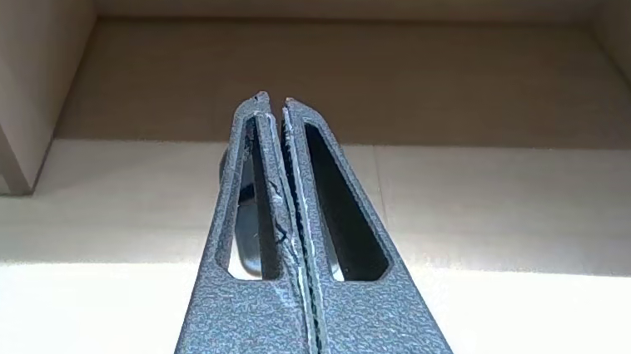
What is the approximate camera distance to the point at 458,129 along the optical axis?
1.068 metres

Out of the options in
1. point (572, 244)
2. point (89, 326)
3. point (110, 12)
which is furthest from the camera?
point (110, 12)

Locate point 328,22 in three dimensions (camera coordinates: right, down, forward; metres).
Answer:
(0.026, -0.359, 1.233)

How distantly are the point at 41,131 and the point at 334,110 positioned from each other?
0.543 m

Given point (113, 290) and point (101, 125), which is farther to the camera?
point (101, 125)

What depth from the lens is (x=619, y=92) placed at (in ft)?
3.834

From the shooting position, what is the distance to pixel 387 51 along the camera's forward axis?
119.1 cm

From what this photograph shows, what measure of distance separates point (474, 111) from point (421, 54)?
18.5cm

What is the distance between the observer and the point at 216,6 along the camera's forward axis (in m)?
1.188

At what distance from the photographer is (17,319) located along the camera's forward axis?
0.754 metres

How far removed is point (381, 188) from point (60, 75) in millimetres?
646

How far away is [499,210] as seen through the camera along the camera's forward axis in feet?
3.151

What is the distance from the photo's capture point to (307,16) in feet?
4.027

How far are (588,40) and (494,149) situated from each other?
0.436 m

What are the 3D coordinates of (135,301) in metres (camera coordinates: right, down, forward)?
(-0.273, 0.187, 0.792)

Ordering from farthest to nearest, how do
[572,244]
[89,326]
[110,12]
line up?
1. [110,12]
2. [572,244]
3. [89,326]

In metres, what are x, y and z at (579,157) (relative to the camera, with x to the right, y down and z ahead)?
(0.474, -0.039, 1.051)

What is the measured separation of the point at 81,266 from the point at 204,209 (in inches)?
8.59

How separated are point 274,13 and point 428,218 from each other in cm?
59.5

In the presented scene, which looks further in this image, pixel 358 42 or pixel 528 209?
pixel 358 42

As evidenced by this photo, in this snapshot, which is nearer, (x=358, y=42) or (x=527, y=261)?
(x=527, y=261)

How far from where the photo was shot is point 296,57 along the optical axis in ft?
3.778

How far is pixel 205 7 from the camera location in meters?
1.189
